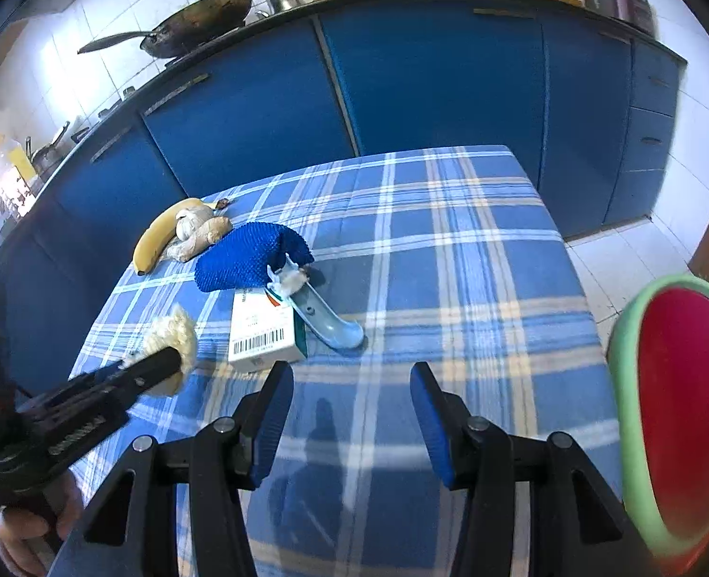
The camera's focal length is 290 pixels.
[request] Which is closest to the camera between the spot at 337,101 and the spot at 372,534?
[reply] the spot at 372,534
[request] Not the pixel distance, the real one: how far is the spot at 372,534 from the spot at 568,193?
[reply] approximately 93.1 centimeters
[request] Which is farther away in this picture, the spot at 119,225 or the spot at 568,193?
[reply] the spot at 568,193
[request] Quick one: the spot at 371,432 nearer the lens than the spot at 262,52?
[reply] yes
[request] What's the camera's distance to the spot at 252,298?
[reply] approximately 20.2 centimeters
